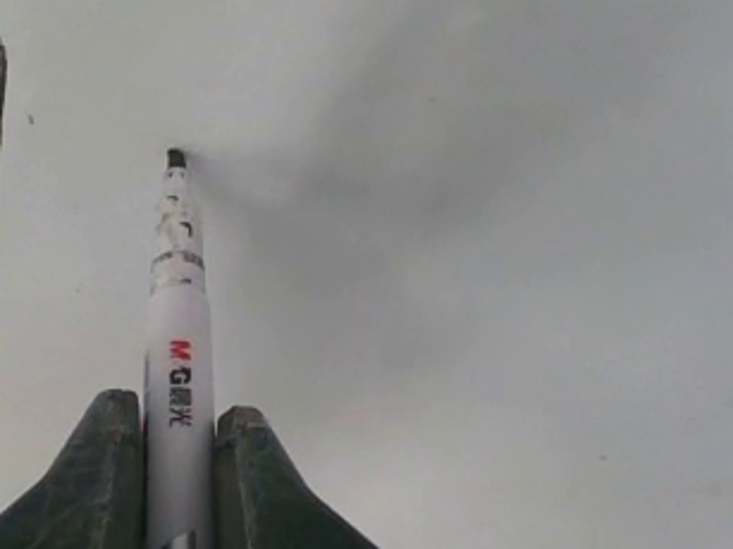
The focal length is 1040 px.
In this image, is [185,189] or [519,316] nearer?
[185,189]

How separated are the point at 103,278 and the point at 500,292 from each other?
0.080m

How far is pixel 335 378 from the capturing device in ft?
0.750

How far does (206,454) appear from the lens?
0.120 metres

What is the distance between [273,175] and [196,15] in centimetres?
3.4

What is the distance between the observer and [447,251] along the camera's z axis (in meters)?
0.200

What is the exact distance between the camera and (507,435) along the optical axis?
0.238 m

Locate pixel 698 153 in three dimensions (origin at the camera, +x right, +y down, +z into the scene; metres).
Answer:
(0.054, -0.020, 0.181)

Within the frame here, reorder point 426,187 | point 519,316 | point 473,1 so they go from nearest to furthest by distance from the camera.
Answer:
point 473,1 → point 426,187 → point 519,316

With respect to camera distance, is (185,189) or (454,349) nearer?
(185,189)

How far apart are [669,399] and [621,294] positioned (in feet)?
0.109

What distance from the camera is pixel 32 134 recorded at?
18.6cm

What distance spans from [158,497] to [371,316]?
10.5cm

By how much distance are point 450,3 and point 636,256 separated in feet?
0.204

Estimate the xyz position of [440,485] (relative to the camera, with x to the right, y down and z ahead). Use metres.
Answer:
(0.017, 0.051, 0.253)

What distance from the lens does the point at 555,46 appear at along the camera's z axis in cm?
16.8

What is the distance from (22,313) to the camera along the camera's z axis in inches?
8.75

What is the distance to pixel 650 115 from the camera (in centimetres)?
17.7

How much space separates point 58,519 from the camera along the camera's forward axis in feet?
0.316

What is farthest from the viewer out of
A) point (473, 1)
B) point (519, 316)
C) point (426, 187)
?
point (519, 316)

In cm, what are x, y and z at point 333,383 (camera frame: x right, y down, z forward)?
(-0.8, 2.4, 23.0)

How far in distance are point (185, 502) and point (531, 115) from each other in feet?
0.312
